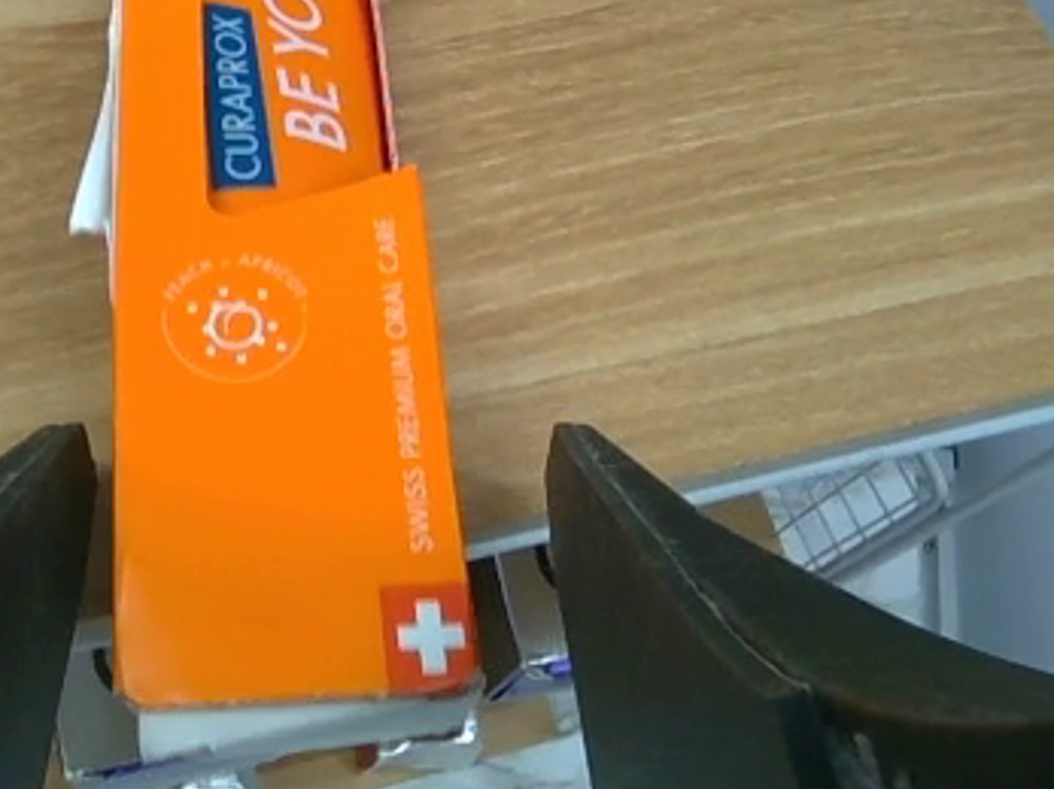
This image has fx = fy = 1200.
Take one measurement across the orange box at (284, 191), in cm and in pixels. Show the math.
Physical size ≈ 3.7 cm
Opposite edges: (115, 194), (419, 190)
Apparent size = √((419 - 115)² + (194 - 190)²) = 304 px
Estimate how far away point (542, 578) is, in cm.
28.2
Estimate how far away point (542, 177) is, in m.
0.189
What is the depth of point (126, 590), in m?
0.124
